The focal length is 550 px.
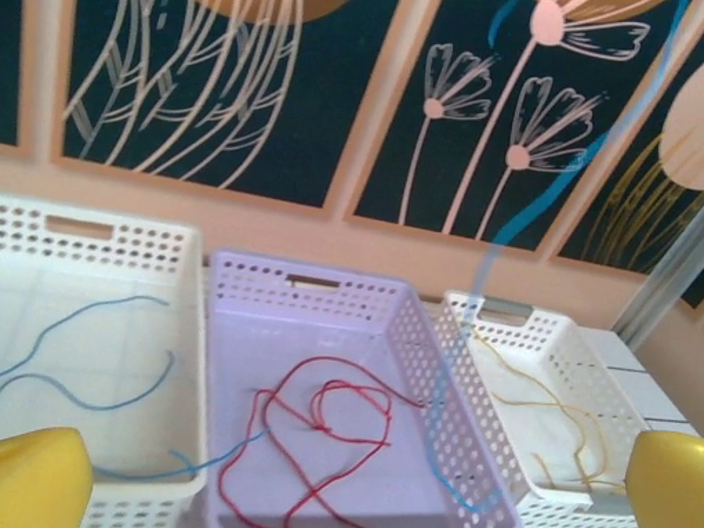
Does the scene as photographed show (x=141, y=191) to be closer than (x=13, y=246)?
No

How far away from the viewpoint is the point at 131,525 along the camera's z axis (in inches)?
15.55

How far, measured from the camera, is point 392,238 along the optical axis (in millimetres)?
762

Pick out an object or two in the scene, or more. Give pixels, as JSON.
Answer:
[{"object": "red cable", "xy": [326, 429]}, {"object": "yellow-tan cable", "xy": [554, 400]}]

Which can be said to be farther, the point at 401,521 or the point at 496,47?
the point at 496,47

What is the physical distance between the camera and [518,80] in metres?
0.662

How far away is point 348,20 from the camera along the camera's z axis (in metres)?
0.575

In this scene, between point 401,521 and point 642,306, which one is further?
point 642,306

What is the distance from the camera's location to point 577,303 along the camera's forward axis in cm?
93.3

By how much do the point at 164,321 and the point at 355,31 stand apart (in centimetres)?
37.7

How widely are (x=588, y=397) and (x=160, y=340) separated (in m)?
0.532

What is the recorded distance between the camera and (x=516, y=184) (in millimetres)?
755

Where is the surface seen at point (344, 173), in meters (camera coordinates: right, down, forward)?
(-0.010, -0.113, 0.684)

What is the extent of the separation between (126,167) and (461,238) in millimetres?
456

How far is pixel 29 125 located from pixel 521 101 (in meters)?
0.565

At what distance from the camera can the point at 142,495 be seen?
1.185 feet

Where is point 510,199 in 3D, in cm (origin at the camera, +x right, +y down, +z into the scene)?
(22.2, -9.0, 76.8)

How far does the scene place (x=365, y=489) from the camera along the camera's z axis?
515mm
